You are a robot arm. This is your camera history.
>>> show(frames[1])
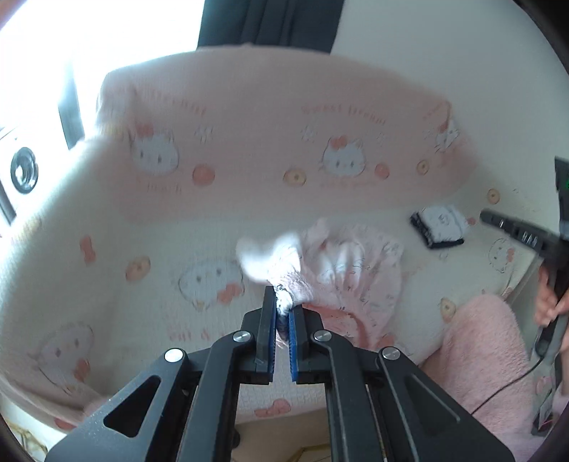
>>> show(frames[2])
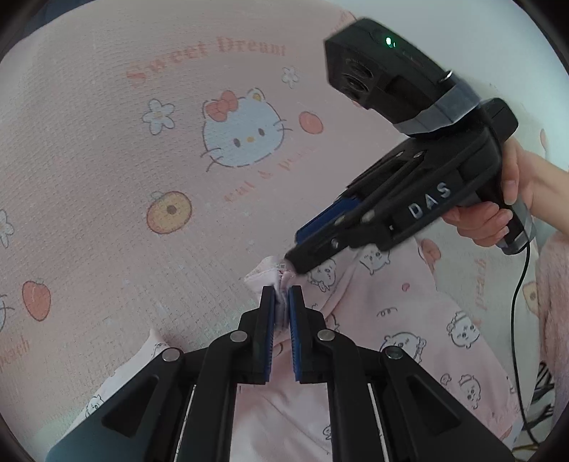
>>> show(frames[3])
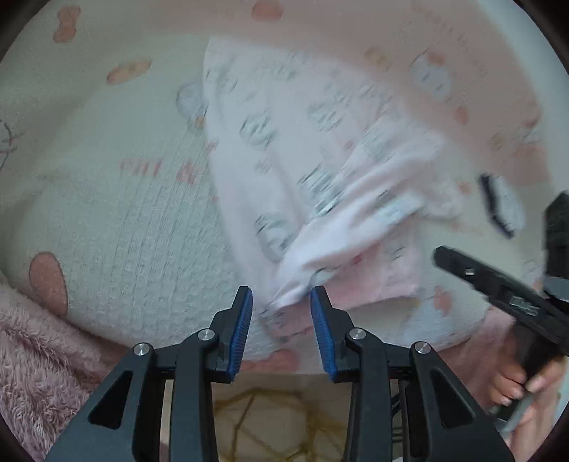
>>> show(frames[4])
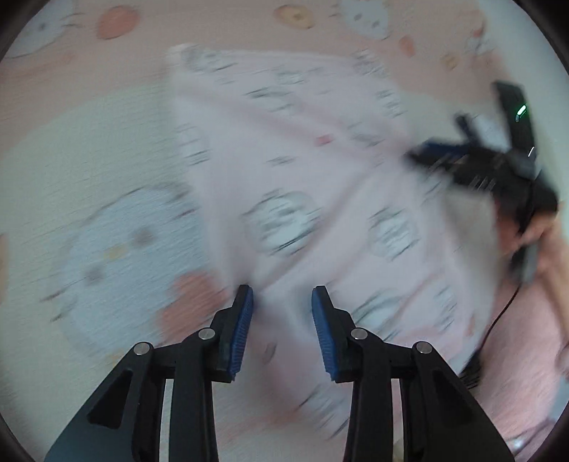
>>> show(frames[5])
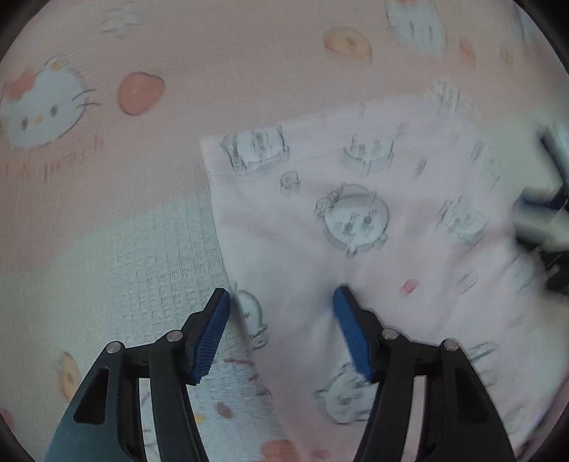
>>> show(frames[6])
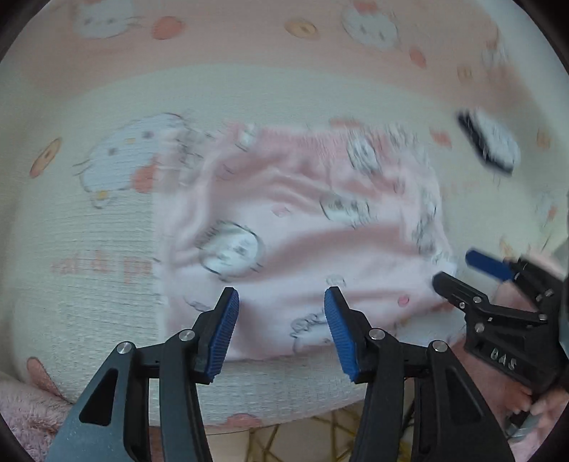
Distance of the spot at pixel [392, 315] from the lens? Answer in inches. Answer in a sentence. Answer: The spot at pixel [392, 315] appears at a camera distance of 5.9 inches.
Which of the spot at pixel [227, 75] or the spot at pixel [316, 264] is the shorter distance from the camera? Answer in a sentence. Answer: Of the spot at pixel [227, 75] and the spot at pixel [316, 264], nearest the camera position is the spot at pixel [316, 264].
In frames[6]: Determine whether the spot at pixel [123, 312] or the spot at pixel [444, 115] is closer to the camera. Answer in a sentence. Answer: Between the spot at pixel [123, 312] and the spot at pixel [444, 115], the one closer to the camera is the spot at pixel [123, 312].
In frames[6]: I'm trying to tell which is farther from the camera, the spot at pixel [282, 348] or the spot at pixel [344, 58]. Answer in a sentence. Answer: Between the spot at pixel [282, 348] and the spot at pixel [344, 58], the one lying at greater depth is the spot at pixel [344, 58].
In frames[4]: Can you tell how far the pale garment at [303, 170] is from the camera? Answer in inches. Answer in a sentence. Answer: The distance from the camera to the pale garment at [303, 170] is 6.4 inches.
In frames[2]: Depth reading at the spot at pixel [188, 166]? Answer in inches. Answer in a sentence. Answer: The depth of the spot at pixel [188, 166] is 12.5 inches.
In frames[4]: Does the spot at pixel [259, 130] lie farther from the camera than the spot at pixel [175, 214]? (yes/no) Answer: yes
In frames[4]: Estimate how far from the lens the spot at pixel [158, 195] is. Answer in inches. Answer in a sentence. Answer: The spot at pixel [158, 195] is at a depth of 5.2 inches.
